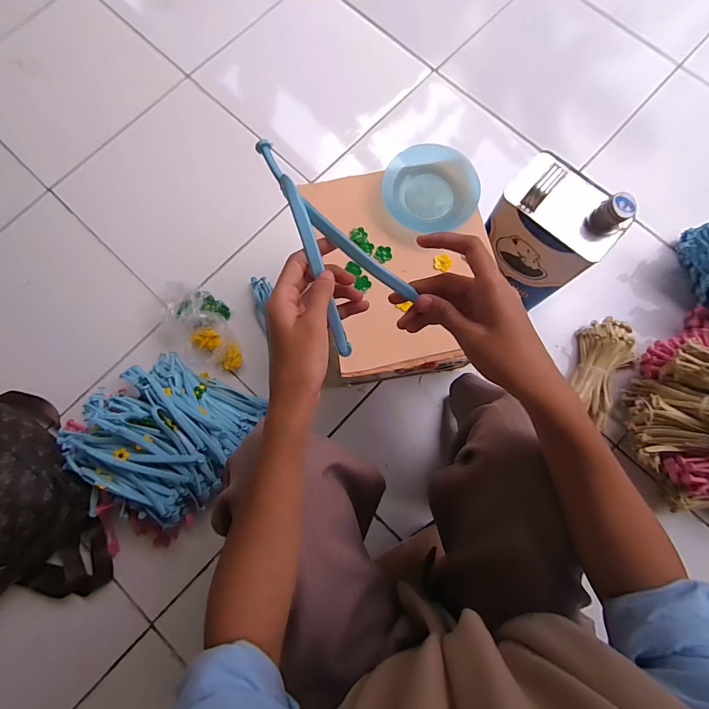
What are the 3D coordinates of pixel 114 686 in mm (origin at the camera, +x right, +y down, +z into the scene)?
(-479, 663, 756)

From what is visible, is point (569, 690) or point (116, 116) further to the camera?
point (116, 116)

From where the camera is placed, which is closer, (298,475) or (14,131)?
(298,475)

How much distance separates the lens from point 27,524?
0.554 m

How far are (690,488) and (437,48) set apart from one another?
1.270m

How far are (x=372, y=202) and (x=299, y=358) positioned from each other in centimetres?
33.6

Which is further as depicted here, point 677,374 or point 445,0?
point 445,0

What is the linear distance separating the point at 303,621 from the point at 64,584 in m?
0.525

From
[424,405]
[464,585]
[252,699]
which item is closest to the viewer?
[252,699]

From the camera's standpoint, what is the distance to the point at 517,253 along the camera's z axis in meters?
0.604

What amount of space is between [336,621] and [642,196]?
3.946 feet

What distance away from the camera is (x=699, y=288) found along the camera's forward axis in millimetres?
691

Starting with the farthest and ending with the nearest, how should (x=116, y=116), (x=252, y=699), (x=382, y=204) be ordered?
(x=116, y=116), (x=382, y=204), (x=252, y=699)

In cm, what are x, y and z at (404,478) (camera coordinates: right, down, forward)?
(9.0, 22.2, 68.2)

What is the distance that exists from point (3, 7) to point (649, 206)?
184.2 cm

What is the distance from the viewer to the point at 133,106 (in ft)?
3.379

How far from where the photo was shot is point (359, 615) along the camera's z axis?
37.3 centimetres

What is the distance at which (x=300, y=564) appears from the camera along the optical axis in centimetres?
32.6

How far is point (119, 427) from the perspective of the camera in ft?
1.872

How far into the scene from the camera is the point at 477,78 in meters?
1.895

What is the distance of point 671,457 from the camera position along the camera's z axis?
60.3 cm

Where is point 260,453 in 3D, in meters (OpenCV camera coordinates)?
(-0.069, 0.073, 0.278)

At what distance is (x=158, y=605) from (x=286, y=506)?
55.5 centimetres
